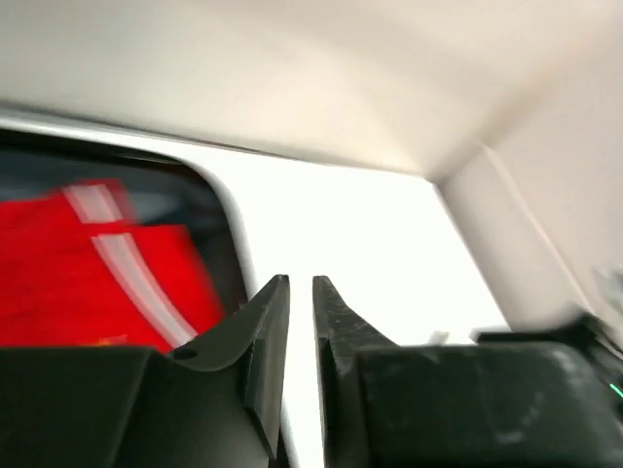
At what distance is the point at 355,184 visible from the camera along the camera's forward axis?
30.25 inches

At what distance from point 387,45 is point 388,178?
327 millimetres

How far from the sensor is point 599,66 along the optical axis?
2.367 ft

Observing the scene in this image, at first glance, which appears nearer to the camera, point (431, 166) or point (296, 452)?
point (296, 452)

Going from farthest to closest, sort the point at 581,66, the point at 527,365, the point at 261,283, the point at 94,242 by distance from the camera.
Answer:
1. the point at 581,66
2. the point at 261,283
3. the point at 94,242
4. the point at 527,365

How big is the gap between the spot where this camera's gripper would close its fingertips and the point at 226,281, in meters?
0.262

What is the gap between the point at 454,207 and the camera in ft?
3.132

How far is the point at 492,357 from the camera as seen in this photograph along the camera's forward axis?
0.110ft

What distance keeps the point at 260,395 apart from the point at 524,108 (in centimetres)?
93.7

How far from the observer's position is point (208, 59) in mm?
498

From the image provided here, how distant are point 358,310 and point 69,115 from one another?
0.491 m

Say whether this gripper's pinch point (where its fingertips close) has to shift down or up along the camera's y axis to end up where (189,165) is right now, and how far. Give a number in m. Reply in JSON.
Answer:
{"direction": "up", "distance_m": 0.096}

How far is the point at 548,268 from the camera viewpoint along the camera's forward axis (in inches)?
30.99

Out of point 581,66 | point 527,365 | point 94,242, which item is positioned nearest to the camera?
point 527,365

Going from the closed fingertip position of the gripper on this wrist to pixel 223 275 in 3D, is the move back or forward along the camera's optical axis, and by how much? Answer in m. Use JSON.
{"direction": "forward", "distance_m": 0.249}

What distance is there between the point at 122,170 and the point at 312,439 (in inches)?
14.49

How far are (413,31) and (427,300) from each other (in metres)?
0.447

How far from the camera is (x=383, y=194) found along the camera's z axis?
0.803m

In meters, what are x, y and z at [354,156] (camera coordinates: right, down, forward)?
(0.084, -0.172, 0.789)

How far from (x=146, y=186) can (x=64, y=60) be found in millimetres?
195

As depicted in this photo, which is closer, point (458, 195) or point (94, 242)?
point (94, 242)

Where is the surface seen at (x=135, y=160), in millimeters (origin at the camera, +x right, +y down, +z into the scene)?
(-180, -80, 382)

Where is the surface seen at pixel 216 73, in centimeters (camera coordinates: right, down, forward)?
(-13.5, -22.8, 52.2)

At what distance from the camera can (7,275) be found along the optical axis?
12.66 inches

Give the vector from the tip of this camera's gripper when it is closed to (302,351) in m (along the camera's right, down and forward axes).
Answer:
(-0.010, 0.131, 0.353)

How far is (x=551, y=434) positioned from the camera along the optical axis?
0.097 ft

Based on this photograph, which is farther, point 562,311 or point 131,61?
point 562,311
